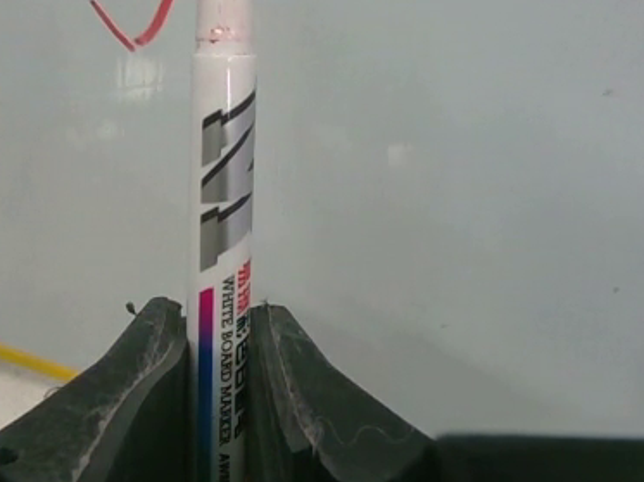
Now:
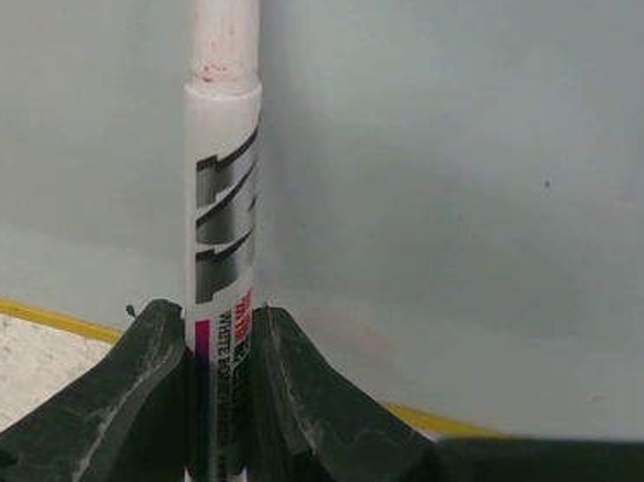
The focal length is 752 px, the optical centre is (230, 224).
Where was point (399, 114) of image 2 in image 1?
[518, 232]
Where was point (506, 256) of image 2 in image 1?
[582, 345]
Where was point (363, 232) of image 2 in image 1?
[481, 327]
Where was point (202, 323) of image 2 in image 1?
moved
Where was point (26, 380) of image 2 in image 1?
out of view
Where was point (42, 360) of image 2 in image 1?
hidden
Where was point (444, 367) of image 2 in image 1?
hidden
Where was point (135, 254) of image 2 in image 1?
hidden
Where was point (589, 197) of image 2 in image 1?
[638, 294]
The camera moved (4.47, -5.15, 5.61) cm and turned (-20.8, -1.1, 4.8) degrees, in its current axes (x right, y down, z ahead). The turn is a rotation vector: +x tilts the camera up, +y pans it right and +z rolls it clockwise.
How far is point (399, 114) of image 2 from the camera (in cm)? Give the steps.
Match in image 1: (518, 232)
Lens distortion: small
Without the rotation = (518, 232) rotated by (20.8, 1.1, -4.8) degrees = (544, -81)
Shift in y = -81 - 114 = -195 px
Pixels from centre = -81 - 224 = -305 px
Depth = (focal length * move down - pixels from centre * move ahead) / shift = (752 * (-5.15) - (-305) * 5.61) / (-195) = (-3872.8 - (-1711.05)) / (-195) = -2161.75 / (-195) = 11.1 cm
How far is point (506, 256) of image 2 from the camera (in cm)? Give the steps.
Match in image 1: (582, 345)
Lens distortion: small
Without the rotation = (582, 345) rotated by (20.8, 1.1, -4.8) degrees = (603, 37)
Shift in y = 37 - 256 = -219 px
Pixels from centre = 37 - 224 = -187 px
Depth = (focal length * move down - pixels from centre * move ahead) / shift = (752 * (-5.15) - (-187) * 5.61) / (-219) = (-3872.8 - (-1049.07)) / (-219) = -2823.73 / (-219) = 12.9 cm
